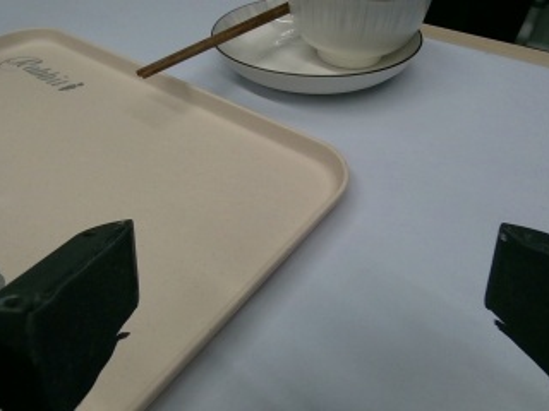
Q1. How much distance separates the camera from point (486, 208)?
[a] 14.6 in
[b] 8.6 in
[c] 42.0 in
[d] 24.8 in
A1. [b] 8.6 in

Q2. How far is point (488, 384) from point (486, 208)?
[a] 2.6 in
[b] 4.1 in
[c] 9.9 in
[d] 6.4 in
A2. [b] 4.1 in

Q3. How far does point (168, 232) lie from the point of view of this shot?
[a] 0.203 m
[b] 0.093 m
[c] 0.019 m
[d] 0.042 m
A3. [a] 0.203 m

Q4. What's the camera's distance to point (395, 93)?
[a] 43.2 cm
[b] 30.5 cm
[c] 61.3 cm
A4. [b] 30.5 cm

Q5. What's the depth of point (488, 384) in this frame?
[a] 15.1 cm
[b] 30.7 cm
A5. [a] 15.1 cm

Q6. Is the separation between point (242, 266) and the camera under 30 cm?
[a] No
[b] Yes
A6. [b] Yes

